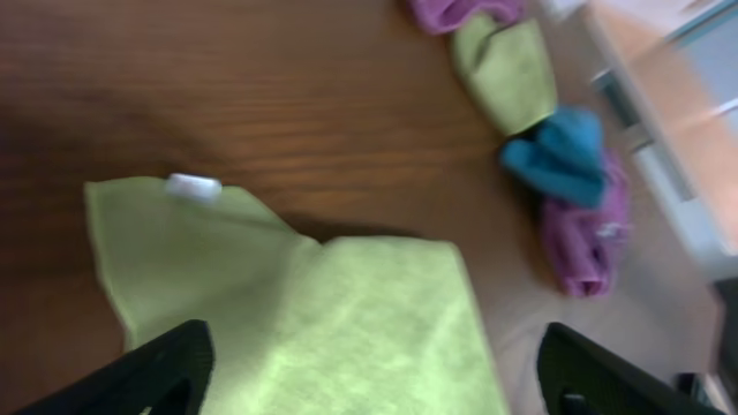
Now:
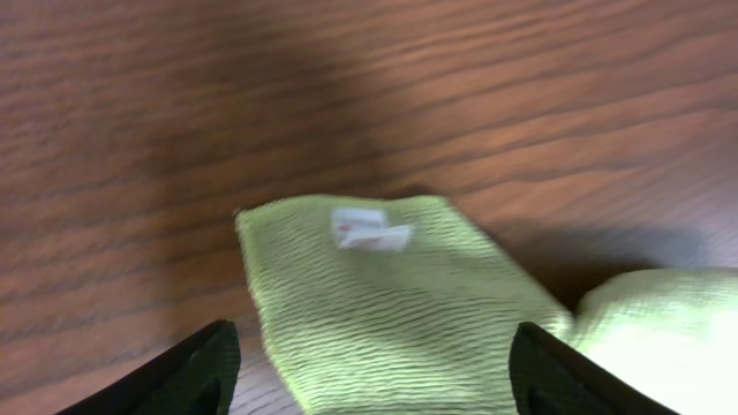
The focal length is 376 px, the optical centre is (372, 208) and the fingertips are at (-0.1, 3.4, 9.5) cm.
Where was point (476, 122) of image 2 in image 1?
[271, 152]
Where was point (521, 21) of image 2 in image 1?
[300, 102]
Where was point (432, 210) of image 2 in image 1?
[236, 193]
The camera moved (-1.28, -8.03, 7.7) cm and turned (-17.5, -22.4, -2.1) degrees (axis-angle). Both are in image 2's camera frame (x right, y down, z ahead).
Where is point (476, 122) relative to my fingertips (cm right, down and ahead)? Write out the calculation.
Match in image 1: (271, 152)
Lens distortion: small
Corrected for the turn = (271, 152) rotated by (17.5, 22.4, 2.1) degrees = (424, 26)
Disparity in y = 26 - 122 = -96 px
Pixels from centre = 26 - 208 = -182 px
Depth = (focal length * move down - pixels from centre * move ahead) / disparity = (376 * (-8.03) - (-182) * 7.7) / (-96) = (-3019.28 - (-1401.4)) / (-96) = -1617.88 / (-96) = 16.9 cm
Right of the camera = (x - centre x) * depth / focal length = (476 - 372) * 16.9 / 376 = 4.7 cm
Down from the camera = (y - centre y) * depth / focal length = (122 - 208) * 16.9 / 376 = -3.9 cm
Offset = (right, down, depth) - fingertips = (4.7, -3.9, 16.9) - (-0.1, 3.4, 9.5) = (4.8, -7.3, 7.4) cm
Between the fingers? no
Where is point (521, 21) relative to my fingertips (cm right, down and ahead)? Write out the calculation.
Match in image 1: (300, 102)
Lens distortion: small
Corrected for the turn = (300, 102) rotated by (17.5, 22.4, 2.1) degrees = (458, -41)
Disparity in x = 458 - 521 = -63 px
Pixels from centre = 458 - 372 = 86 px
Depth = (focal length * move right - pixels from centre * move ahead) / disparity = (376 * (-1.28) - 86 * 7.7) / (-63) = (-481.28 - 662.2) / (-63) = -1143.48 / (-63) = 18.2 cm
Right of the camera ≈ 7.3 cm
Down from the camera ≈ -9.2 cm
Offset = (right, down, depth) - fingertips = (7.3, -9.2, 18.2) - (-0.1, 3.4, 9.5) = (7.4, -12.6, 8.7) cm
Between the fingers? no
